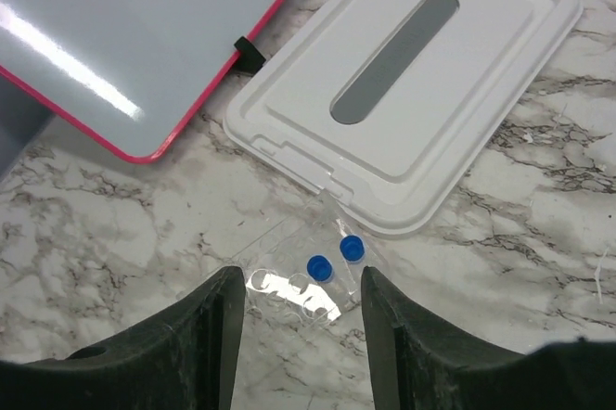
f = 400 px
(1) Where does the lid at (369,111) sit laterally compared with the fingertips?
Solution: right by 0.051 meters
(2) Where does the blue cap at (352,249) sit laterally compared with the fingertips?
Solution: right by 0.026 meters
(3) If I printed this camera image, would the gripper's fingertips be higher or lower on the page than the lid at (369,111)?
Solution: lower
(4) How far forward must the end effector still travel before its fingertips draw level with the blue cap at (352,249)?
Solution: 0.051 meters
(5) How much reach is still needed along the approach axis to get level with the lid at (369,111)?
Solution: 0.209 meters
